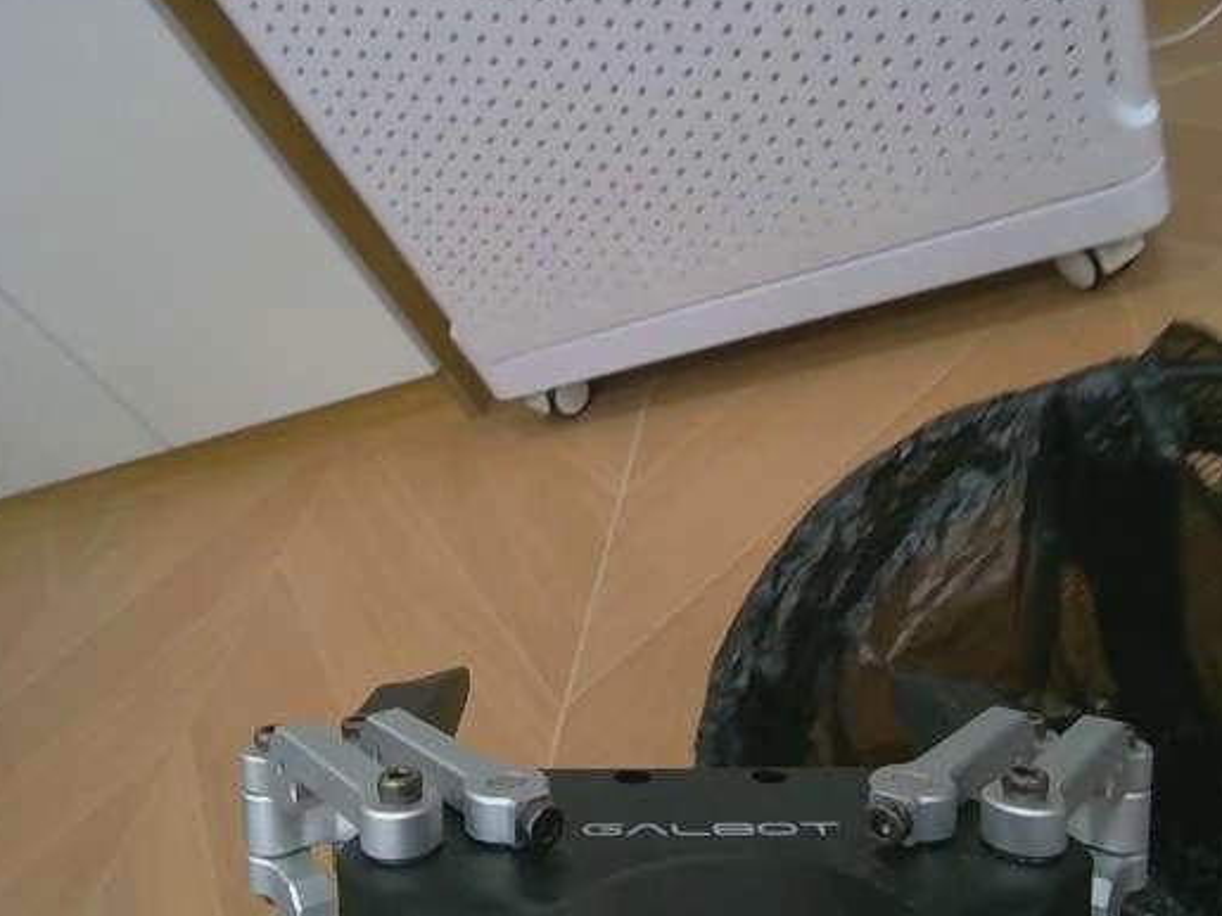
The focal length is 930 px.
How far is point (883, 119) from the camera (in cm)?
63.3
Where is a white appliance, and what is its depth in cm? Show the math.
Position in the image: (677, 105)
Opposite edges: (328, 154), (1163, 154)
Span in pixels = 1163 - 328 = 835 px
Real span: about 61.3 cm
Depth = focal length * real span / span in pixels = 930 * 61.3 / 835 = 68.3 cm
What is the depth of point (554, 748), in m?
0.643
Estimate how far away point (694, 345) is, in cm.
81.8
